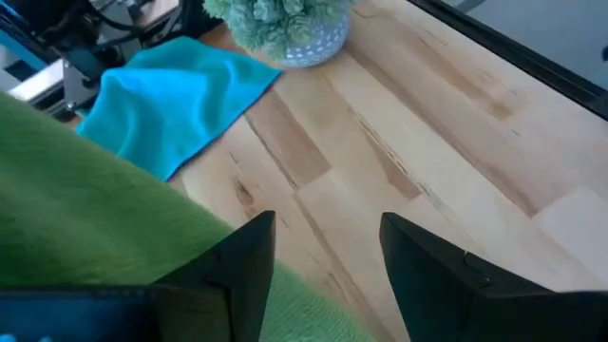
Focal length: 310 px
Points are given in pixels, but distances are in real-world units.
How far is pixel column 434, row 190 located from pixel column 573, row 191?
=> approximately 87 millimeters
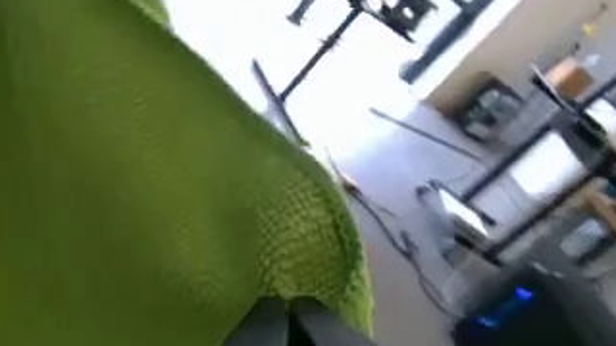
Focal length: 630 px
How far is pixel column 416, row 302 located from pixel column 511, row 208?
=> approximately 1715 millimeters
